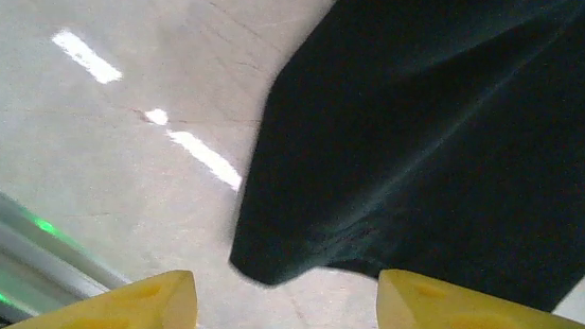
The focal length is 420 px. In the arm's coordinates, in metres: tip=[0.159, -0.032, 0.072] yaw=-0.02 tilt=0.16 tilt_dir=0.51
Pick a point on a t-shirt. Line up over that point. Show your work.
T-shirt: pixel (447, 143)
Spot straight below the gripper: (262, 176)
Offset right in the picture ~ 0.069 m
Offset up in the picture ~ 0.006 m
Picture right, in the arm's axes = (cos(yaw), sin(yaw)) = (cos(-0.02), sin(-0.02)) = (1.000, -0.020)
Picture up, in the arm's axes = (-sin(yaw), cos(yaw)) = (0.020, 1.000)
Move = offset right * picture right + offset up * picture up = 0.069 * (1.000, -0.020) + 0.006 * (0.020, 1.000) = (0.069, 0.005) m
Goal = tip + move = (0.159, -0.032) + (0.069, 0.005) = (0.228, -0.027) m
Distance to move = sqrt(0.069**2 + 0.005**2) = 0.069 m
Already lined up (within 0.02 m)? 0.069 >= 0.02, so no
